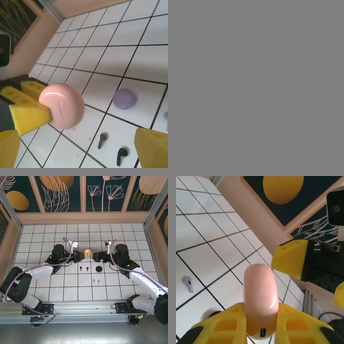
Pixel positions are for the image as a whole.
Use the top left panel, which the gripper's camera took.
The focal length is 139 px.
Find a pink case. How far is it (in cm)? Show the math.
Location: (61, 104)
Edges: (52, 84), (74, 127)
Span in pixels = √((74 - 52)² + (127 - 84)²) = 48 px
Real span ≈ 4.7 cm
Distance = focal length × real span / span in pixels = 139 × 4.7 / 48 = 13.6 cm
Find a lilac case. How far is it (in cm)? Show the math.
Location: (124, 99)
Edges: (117, 90), (131, 108)
Span in pixels = √((131 - 117)² + (108 - 90)²) = 23 px
Real span ≈ 4.9 cm
Distance = focal length × real span / span in pixels = 139 × 4.9 / 23 = 29.6 cm
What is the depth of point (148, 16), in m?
0.39
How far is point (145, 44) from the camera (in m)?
0.35
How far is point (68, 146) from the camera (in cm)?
34.6
